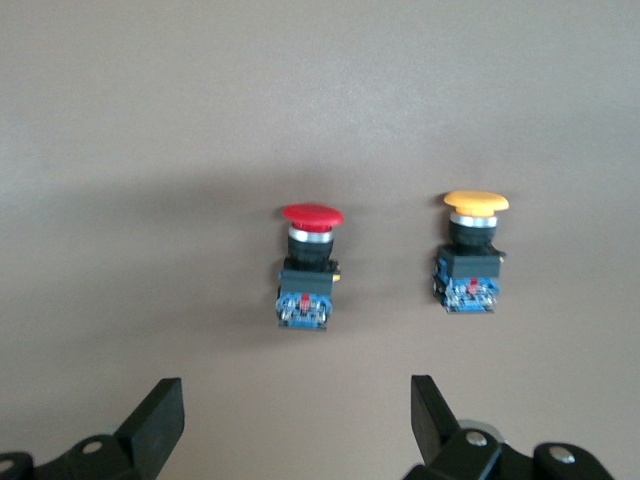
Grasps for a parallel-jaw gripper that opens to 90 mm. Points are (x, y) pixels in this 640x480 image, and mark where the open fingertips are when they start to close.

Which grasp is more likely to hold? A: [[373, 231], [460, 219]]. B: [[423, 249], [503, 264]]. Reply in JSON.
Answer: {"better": "B", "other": "finger_hits_object"}

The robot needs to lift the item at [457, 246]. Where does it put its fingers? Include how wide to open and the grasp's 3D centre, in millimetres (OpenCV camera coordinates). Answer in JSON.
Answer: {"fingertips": [[423, 249], [507, 248]], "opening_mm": 59, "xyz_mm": [98, 5, 265]}

